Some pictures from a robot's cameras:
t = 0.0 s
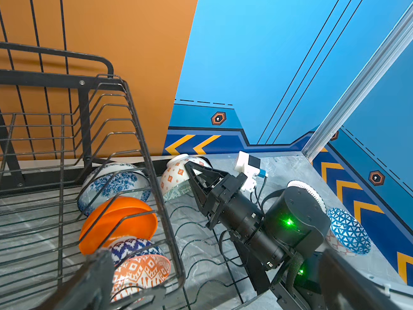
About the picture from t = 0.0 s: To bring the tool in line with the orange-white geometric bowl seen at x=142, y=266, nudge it left.
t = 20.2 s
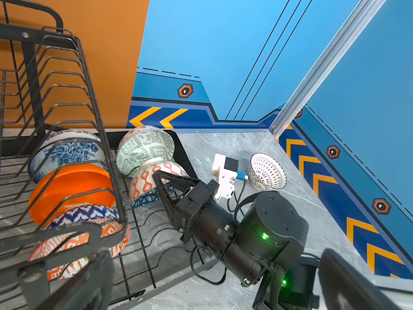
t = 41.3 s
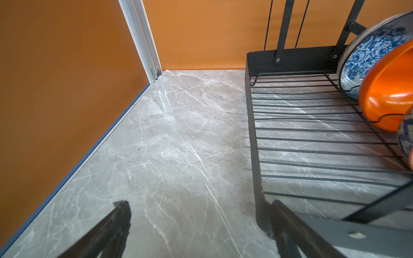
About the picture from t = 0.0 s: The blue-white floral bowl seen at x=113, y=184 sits 34.6cm from the camera.
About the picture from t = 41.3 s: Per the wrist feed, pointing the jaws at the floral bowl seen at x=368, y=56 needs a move up.
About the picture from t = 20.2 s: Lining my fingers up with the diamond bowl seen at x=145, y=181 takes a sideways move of 11.6cm left.
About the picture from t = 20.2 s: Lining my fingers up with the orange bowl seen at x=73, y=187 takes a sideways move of 20.5cm left.
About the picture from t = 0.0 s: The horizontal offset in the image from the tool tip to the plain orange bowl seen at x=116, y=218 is 14.5cm left.
